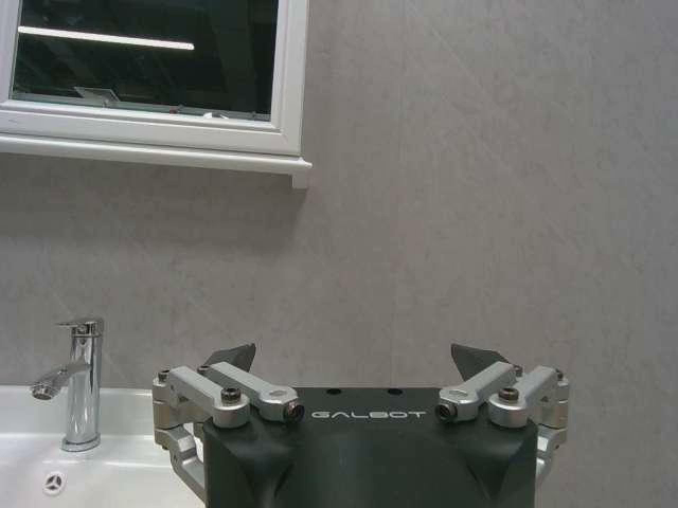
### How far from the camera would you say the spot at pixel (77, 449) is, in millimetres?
About 600 mm from the camera.

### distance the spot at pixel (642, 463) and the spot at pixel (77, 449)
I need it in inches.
Best guess: 38.4 in.

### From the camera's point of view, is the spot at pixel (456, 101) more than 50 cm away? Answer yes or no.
yes

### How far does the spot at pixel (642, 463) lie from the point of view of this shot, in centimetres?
Estimated at 77.0 cm.

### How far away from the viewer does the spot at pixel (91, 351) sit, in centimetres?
About 60.8 cm.

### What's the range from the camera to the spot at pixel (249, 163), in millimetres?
Maybe 624 mm.

